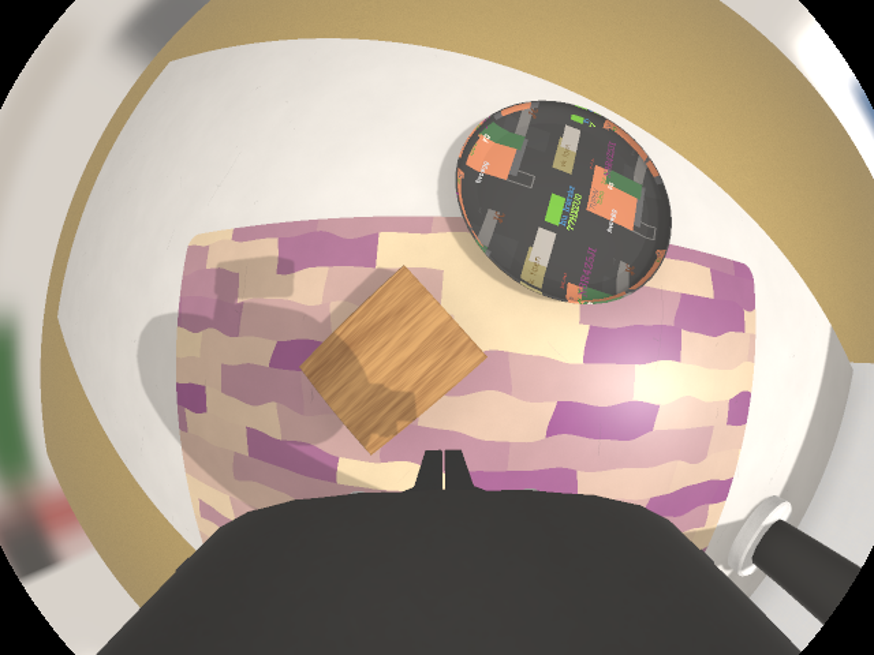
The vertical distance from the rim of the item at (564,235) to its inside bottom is 0.4 in.
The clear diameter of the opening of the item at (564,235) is 5.6 in.
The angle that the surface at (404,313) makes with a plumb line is 90°.
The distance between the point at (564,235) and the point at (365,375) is 5.5 in.
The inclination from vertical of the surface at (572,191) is 90°.
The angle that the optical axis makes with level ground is 84°.
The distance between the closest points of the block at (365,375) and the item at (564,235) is 1.4 in.
